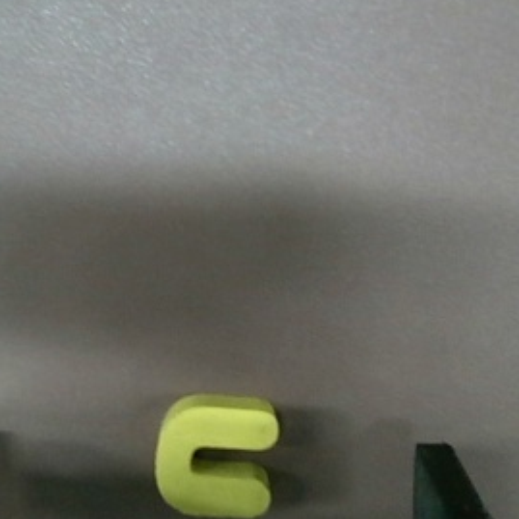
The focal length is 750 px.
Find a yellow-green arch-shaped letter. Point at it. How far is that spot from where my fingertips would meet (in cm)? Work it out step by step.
Where the fingertips would meet: at (204, 462), depth ≈ 16.4 cm
Yellow-green arch-shaped letter: at (203, 421), depth ≈ 15.1 cm
Ahead = object depth − fingertip depth = 15.1 − 16.4 = -1.3 cm
Right of the fingertips ≈ 0.1 cm
Down from the fingertips ≈ -1.3 cm
Distance = √(ahead² + right² + down²) = √((-1.3)² + 0.1² + (-1.3)²) = 1.8 cm
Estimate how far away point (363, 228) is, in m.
0.16
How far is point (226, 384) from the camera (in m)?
0.16
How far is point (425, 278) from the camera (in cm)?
16.0
